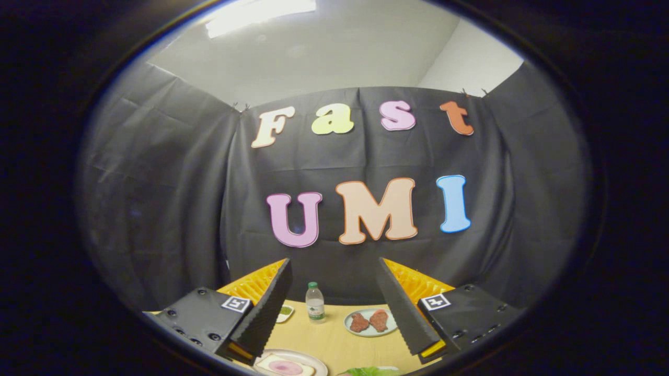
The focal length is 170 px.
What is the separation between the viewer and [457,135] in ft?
2.28

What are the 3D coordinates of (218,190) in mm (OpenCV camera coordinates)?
(-707, -30, 828)

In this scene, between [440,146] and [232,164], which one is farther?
[232,164]

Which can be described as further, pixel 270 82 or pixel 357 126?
pixel 270 82

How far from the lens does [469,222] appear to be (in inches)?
24.65

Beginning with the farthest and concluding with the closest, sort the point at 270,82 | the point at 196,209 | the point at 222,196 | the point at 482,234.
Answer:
the point at 270,82 > the point at 222,196 > the point at 196,209 > the point at 482,234

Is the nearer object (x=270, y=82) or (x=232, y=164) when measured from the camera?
(x=232, y=164)

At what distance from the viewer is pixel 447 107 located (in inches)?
28.68

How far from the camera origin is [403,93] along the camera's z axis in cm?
79.2

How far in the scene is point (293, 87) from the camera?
62.14 inches

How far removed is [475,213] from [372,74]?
192.1 centimetres

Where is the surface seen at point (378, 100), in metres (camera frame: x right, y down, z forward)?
(0.222, -0.608, 0.808)

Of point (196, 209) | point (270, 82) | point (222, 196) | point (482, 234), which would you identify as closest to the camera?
point (482, 234)

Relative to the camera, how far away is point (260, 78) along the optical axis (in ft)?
4.34

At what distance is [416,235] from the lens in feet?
2.19

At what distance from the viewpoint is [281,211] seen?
0.79 metres

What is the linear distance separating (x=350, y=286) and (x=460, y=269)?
54.5cm

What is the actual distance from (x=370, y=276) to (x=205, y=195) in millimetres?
990

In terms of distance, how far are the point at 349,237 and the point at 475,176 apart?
71.3 centimetres

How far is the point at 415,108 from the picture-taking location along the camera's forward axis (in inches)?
29.98

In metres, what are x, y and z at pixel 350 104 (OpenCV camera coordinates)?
(0.066, -0.573, 0.826)

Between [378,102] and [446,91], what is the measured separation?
53.2 cm

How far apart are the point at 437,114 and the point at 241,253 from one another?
55.06 inches
